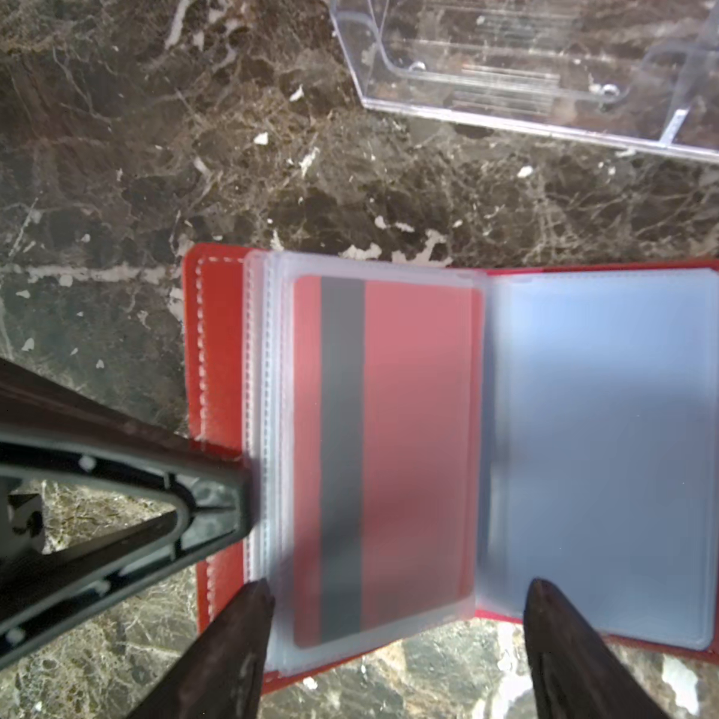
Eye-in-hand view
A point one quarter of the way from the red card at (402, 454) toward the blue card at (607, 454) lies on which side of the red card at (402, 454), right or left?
right
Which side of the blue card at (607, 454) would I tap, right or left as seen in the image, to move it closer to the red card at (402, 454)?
right
